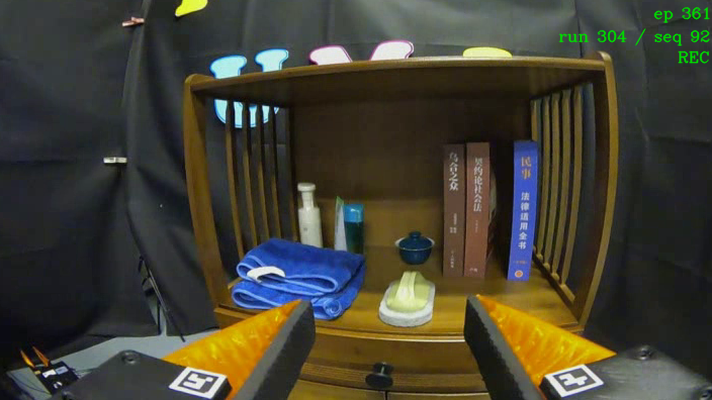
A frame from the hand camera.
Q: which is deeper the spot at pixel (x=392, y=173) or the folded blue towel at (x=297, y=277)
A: The spot at pixel (x=392, y=173)
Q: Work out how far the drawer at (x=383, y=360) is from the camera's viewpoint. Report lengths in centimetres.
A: 40.8 cm
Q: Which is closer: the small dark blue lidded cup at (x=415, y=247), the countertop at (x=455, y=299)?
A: The countertop
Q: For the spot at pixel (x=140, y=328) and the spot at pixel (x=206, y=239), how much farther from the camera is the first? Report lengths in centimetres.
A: 81.0 cm
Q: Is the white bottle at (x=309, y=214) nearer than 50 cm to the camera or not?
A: No
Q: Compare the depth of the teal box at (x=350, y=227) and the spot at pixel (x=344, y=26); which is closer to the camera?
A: The teal box at (x=350, y=227)
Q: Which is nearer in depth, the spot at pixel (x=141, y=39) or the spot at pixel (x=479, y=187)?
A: The spot at pixel (x=479, y=187)
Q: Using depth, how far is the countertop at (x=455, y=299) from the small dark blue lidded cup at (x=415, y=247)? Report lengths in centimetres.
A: 15.7 cm
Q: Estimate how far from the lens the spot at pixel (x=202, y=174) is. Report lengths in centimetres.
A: 45.0 cm
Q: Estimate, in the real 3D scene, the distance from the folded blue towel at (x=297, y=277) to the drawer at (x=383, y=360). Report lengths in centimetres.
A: 18.6 cm
